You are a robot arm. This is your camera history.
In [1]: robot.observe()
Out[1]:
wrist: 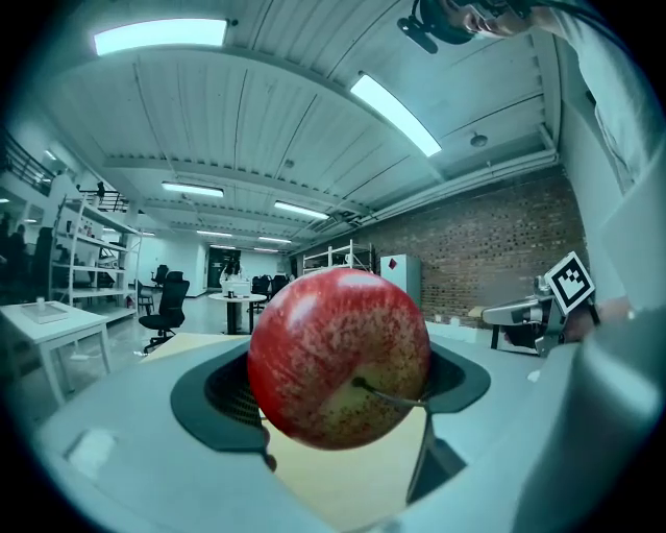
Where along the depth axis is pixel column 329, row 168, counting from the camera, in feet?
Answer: about 8 feet
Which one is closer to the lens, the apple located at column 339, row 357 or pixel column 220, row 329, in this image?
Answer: the apple located at column 339, row 357
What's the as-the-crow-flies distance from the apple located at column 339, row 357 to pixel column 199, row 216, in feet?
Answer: about 18 feet
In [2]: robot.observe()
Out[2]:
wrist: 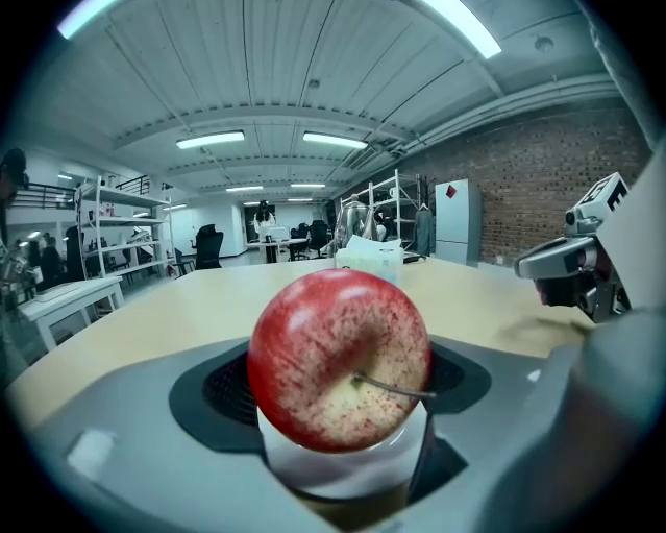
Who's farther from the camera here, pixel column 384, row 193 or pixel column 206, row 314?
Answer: pixel column 384, row 193
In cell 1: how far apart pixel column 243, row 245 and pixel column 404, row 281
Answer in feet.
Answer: about 16 feet
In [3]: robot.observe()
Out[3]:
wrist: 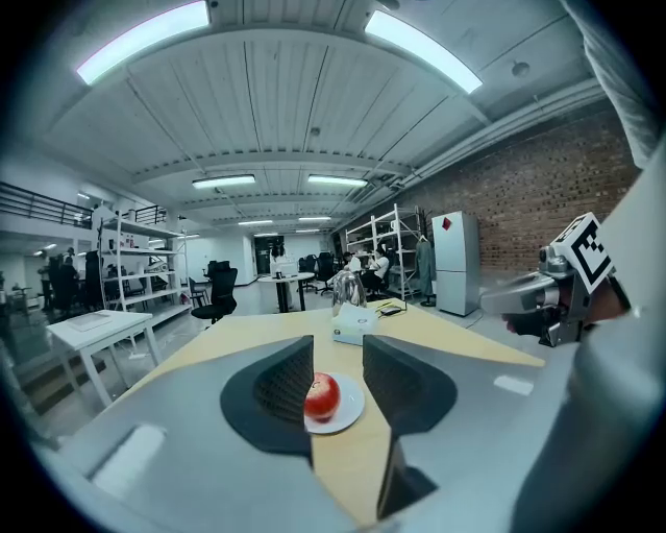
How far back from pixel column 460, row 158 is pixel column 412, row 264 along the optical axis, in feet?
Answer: about 6 feet
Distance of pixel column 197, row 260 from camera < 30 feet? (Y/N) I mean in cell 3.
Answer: Y
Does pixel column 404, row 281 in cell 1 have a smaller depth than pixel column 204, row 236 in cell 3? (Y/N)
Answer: Y
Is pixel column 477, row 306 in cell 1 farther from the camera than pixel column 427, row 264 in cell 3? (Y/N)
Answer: N
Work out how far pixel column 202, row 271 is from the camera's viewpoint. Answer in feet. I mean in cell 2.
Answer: about 2 feet
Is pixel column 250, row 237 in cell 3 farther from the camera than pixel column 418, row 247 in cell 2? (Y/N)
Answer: Y
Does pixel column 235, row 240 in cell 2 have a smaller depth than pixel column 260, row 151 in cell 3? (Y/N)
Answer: N
